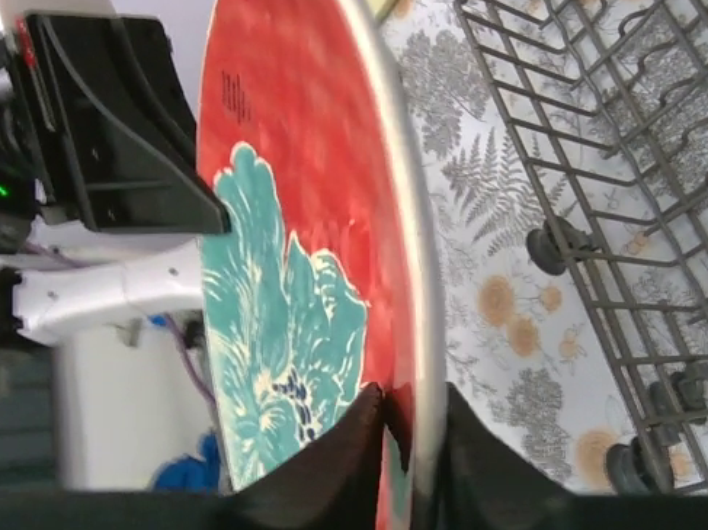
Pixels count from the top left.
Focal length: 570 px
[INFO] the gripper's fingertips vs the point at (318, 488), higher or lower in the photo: higher
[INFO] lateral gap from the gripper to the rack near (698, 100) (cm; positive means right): 15.9
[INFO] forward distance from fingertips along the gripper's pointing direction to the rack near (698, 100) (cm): 21.8
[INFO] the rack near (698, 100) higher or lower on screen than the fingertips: higher
